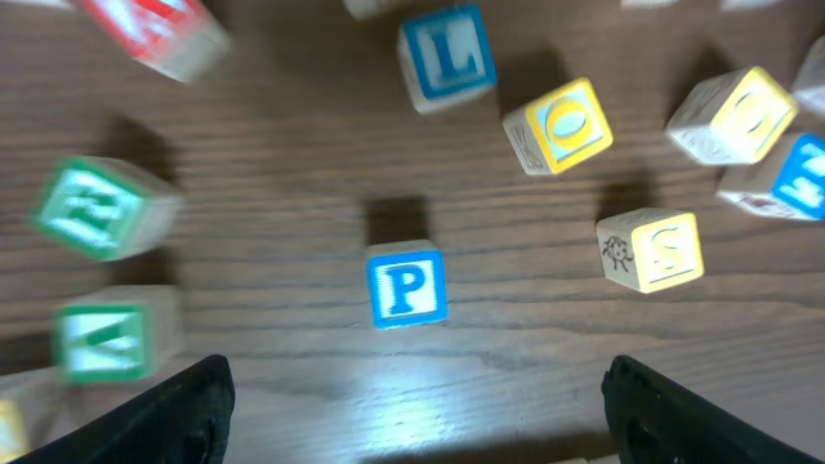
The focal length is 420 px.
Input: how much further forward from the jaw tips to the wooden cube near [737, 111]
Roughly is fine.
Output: 4 inches
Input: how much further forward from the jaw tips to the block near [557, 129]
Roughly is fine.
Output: 4 inches
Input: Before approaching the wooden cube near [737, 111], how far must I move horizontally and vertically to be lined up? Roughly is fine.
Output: Right: 5 inches and up: 2 inches
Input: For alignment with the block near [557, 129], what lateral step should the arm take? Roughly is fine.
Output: Right: 2 inches
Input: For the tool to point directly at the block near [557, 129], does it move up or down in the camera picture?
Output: Up
